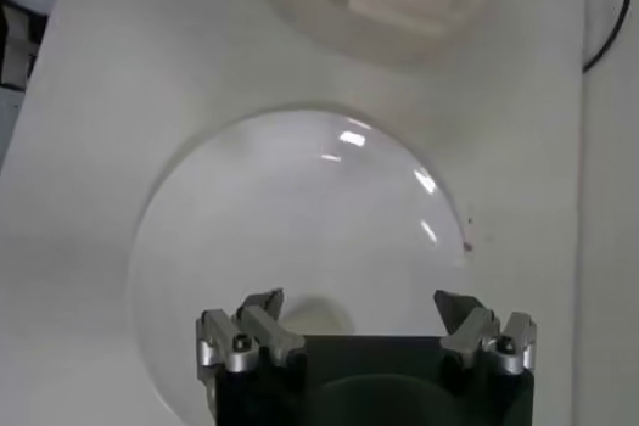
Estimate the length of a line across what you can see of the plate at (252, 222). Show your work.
Real span ≈ 31.9 cm
Edge pixels: (132, 308), (444, 187)
Span in pixels = √((444 - 132)² + (308 - 187)²) = 335 px
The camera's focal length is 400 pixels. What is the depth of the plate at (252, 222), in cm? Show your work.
Depth = focal length × real span / span in pixels = 400 × 31.9 / 335 = 38.1 cm
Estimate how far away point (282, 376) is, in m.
0.14
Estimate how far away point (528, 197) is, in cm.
46.7
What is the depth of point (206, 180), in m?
0.36
